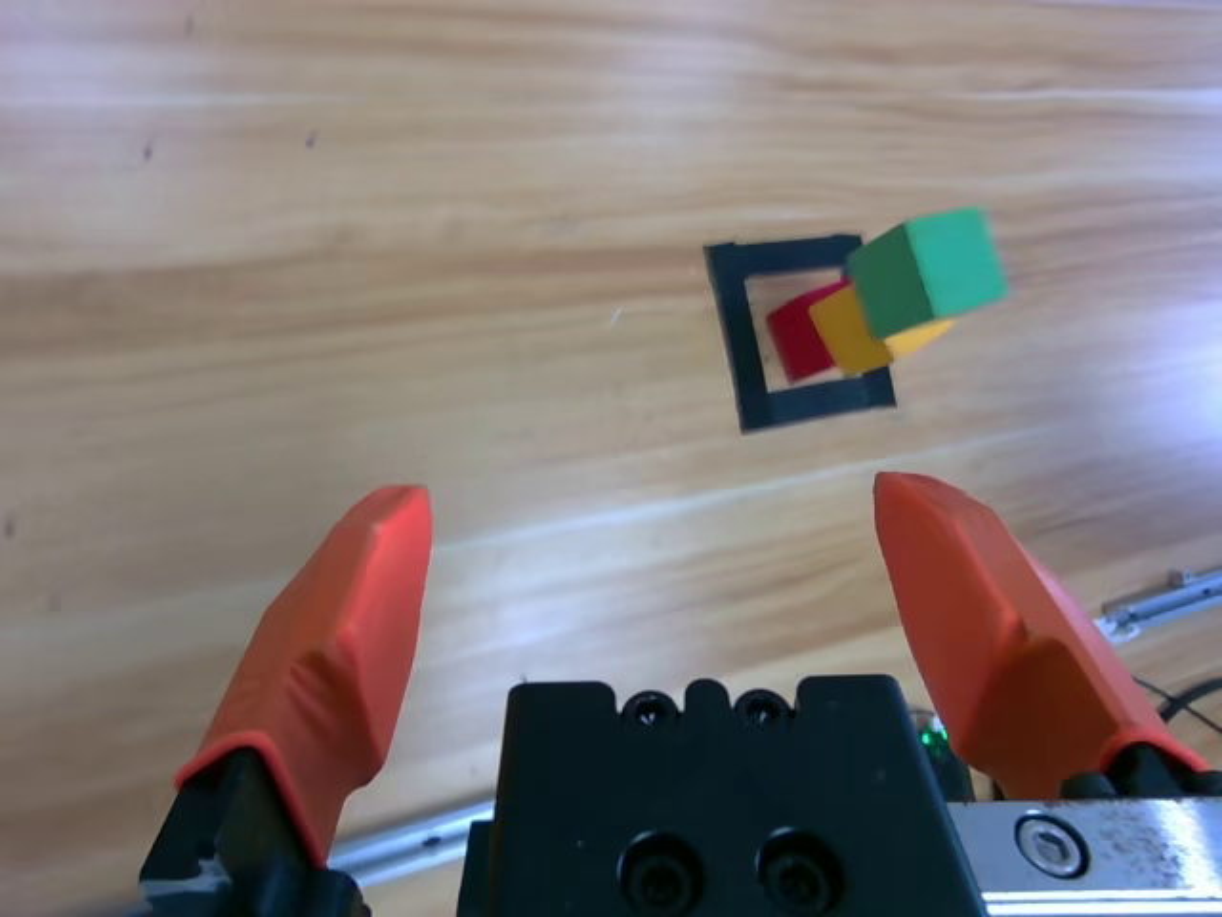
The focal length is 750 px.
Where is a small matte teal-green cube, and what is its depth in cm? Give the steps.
Pixel: (930, 268)
Endpoints: (909, 220), (941, 318)
Span in pixels = √((941 - 909)² + (318 - 220)²) = 103 px
Physical span ≈ 4.1 cm
Distance from the camera = focal length × physical span / span in pixels = 750 × 4.1 / 103 = 29.9 cm
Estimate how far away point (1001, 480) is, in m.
0.444
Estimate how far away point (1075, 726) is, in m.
0.092
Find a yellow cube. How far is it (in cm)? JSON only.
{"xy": [837, 316], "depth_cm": 35.5}
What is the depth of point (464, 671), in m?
0.339
